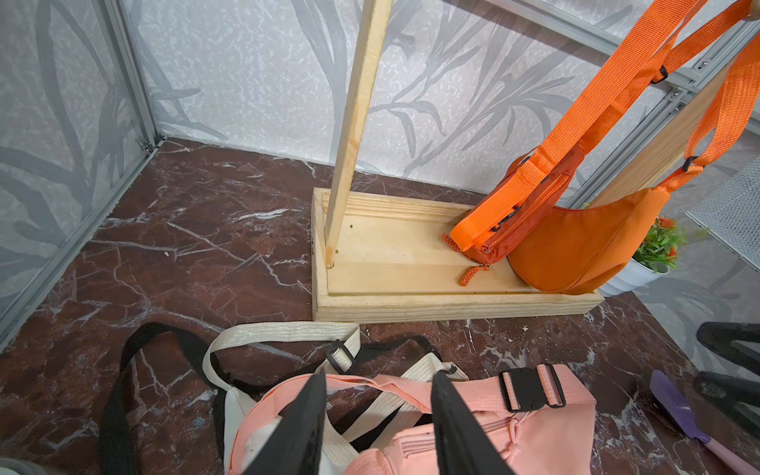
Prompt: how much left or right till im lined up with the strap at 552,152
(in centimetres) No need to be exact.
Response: About 27 centimetres to the right, I think.

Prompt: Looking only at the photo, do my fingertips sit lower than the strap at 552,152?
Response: Yes.

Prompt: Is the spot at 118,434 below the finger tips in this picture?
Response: Yes.

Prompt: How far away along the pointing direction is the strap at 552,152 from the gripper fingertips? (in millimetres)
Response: The strap at 552,152 is 358 millimetres ahead.

